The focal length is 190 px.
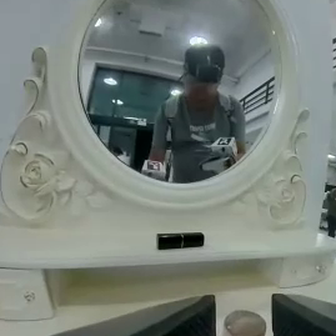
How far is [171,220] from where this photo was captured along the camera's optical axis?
358 millimetres

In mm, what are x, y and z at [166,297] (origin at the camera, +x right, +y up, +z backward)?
(-17, -206, -273)

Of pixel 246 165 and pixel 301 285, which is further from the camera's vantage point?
pixel 246 165

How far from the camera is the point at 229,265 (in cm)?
36.3

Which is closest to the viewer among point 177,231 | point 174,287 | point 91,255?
point 91,255

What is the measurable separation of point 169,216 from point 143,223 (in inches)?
1.94

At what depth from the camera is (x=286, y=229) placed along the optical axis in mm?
385

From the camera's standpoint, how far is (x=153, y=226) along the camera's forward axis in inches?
14.00

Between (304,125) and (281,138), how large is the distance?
9.2 centimetres

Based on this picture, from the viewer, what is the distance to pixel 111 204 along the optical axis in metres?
0.351

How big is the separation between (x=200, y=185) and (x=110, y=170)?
0.166 m

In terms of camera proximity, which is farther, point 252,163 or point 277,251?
point 252,163

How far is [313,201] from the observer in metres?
0.415

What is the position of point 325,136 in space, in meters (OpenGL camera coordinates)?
(0.454, 0.118, -0.436)

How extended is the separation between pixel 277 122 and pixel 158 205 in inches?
13.01

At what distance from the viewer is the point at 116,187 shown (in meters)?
0.347

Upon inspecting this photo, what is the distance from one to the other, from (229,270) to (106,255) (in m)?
0.254

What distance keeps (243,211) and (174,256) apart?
0.669 ft

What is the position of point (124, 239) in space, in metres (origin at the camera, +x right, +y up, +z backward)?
(-0.078, -0.115, -0.318)

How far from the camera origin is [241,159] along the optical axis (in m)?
0.406

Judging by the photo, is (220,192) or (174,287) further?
(220,192)

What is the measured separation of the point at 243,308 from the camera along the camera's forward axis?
0.224 metres

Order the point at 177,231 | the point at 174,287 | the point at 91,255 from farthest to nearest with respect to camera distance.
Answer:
the point at 177,231
the point at 174,287
the point at 91,255
